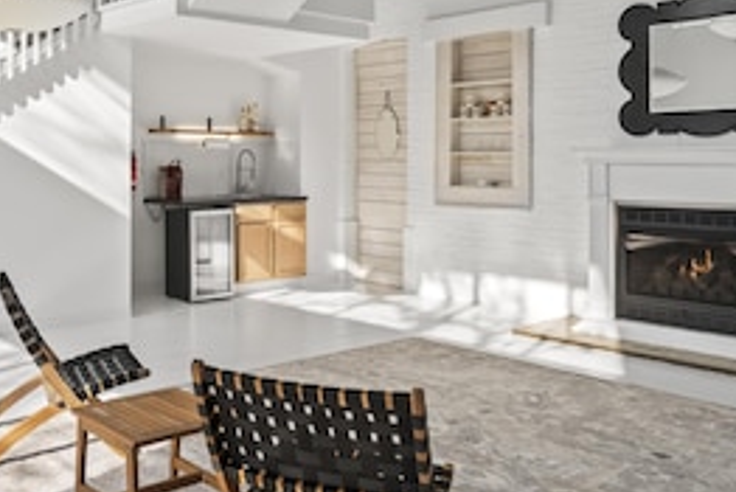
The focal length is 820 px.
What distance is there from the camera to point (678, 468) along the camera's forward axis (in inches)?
163

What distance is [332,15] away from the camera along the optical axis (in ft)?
23.2

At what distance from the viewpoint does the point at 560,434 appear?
4.53 metres

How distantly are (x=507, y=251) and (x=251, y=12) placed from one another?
3.28m

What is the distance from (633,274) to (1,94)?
5043mm

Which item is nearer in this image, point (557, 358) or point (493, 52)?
point (557, 358)

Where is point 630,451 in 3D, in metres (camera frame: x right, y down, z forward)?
(1.19, 0.94, 4.33)

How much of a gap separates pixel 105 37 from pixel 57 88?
63 cm

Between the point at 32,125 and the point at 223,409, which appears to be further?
the point at 32,125

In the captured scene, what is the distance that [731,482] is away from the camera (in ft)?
13.2

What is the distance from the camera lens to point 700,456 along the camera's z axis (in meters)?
4.33

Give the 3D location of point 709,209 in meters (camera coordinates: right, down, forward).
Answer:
(2.33, -0.30, 6.36)

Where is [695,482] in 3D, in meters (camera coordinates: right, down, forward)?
(1.35, 0.98, 4.00)

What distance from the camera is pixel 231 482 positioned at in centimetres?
243

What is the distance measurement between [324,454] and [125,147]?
16.5ft

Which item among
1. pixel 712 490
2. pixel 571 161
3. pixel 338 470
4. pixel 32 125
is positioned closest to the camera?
pixel 338 470

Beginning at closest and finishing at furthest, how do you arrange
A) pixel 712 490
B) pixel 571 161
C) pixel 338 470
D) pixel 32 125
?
pixel 338 470, pixel 712 490, pixel 32 125, pixel 571 161

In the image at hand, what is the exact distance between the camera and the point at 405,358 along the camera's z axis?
19.7 feet

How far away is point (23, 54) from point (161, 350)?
8.41ft

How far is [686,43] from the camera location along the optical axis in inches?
264

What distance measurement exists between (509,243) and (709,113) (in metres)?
1.98

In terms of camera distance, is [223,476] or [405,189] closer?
[223,476]

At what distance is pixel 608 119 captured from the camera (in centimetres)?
719
